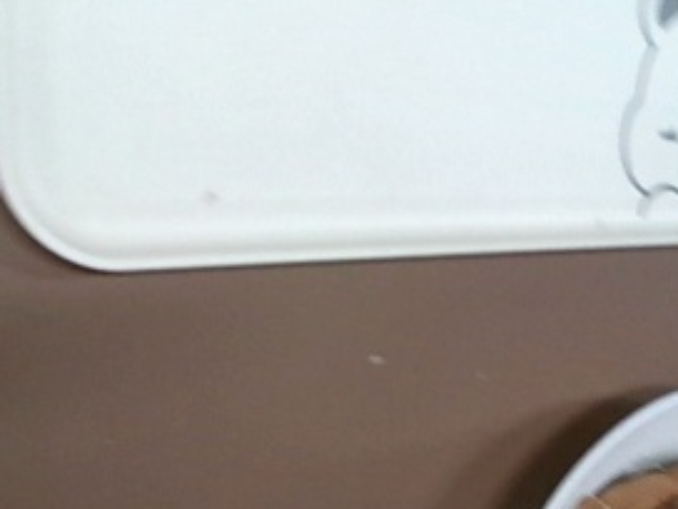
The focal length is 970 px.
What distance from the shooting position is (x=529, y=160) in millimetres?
367

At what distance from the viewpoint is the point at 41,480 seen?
27.4 cm

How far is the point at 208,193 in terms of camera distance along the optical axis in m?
0.30

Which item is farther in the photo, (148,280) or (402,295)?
(402,295)

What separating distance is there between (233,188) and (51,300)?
66 mm

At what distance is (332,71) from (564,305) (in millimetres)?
141

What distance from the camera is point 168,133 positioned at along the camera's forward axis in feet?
0.94

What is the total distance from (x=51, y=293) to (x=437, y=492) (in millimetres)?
167

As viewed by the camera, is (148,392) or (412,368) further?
(412,368)

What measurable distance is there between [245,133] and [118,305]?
66 millimetres

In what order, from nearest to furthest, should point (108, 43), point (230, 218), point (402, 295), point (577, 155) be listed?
1. point (108, 43)
2. point (230, 218)
3. point (402, 295)
4. point (577, 155)

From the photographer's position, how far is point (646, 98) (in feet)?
1.31

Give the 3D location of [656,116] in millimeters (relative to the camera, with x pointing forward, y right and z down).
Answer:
(403, 130, -56)

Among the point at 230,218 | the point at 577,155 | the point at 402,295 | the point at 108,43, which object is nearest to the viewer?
the point at 108,43

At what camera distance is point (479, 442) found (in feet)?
1.21

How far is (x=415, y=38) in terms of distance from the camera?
1.095 ft

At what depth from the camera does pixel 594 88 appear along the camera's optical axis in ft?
1.25

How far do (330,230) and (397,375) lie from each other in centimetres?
6.0

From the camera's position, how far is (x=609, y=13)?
38.3cm

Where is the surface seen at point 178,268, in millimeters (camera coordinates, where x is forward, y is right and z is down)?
(294, -49, 5)

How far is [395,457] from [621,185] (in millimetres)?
146

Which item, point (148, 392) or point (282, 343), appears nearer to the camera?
point (148, 392)

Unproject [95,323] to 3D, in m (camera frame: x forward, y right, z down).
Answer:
(0.280, -0.071, 0.020)
